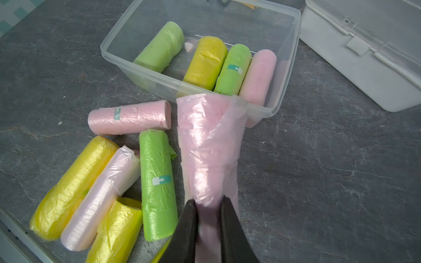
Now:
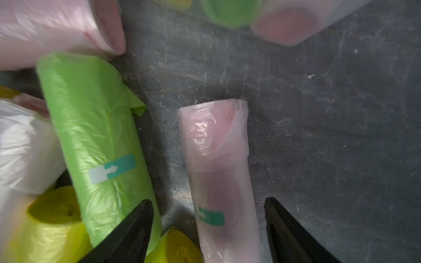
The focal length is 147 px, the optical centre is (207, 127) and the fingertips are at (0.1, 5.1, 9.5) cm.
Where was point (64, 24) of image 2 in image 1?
[154, 118]
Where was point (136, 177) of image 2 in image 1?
[170, 187]
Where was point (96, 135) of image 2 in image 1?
[158, 163]
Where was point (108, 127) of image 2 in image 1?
[163, 160]
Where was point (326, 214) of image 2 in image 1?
[285, 230]
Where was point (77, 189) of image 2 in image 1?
[143, 188]
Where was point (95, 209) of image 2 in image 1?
[150, 198]
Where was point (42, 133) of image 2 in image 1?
[133, 162]
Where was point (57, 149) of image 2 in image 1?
[134, 171]
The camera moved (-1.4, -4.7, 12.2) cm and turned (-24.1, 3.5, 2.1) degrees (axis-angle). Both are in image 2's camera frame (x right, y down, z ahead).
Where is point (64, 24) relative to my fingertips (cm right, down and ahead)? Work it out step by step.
Match in image 1: (154, 118)
Lens distortion: small
Corrected for the turn = (154, 118) rotated by (24.1, -3.5, -2.1) degrees = (134, 52)
Parallax in x = 134 - 64 = 70 px
Pixels from centre = 134 - 207 = -73 px
Depth = (focal length · move right - pixels from centre · move ahead) / parallax = (147 · (-1.4) - (-73) · 12.2) / 70 = (-205.8 - (-890.6)) / 70 = 684.8 / 70 = 9.8 cm
Right of the camera ≈ -9.5 cm
Down from the camera ≈ -6.4 cm
From the fingertips = (right, down, depth) - fingertips = (-9.5, -6.4, 9.8) - (0.1, 5.1, 9.5) = (-9.6, -11.5, 0.3) cm
Would closing now pinch that exact spot? no
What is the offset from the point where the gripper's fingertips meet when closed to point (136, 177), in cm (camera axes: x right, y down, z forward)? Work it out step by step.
Match in image 1: (170, 187)
Lens distortion: small, but non-square pixels can throw off triangulation
Depth ≈ 11.2 cm
Right of the camera ≈ -5.4 cm
Down from the camera ≈ 3.6 cm
From the fingertips = (right, down, depth) - fingertips = (-5.4, 3.6, 11.2) - (0.1, 5.1, 9.5) = (-5.5, -1.5, 1.7) cm
Would closing now pinch that exact spot? no
